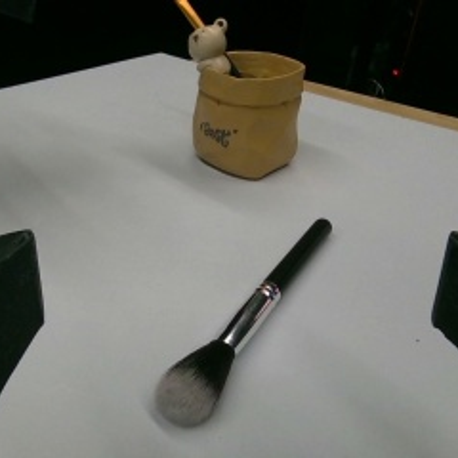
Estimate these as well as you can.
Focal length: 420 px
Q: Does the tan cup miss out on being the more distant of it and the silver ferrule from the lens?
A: no
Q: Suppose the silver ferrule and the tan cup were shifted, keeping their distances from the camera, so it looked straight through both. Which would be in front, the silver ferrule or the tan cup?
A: the silver ferrule
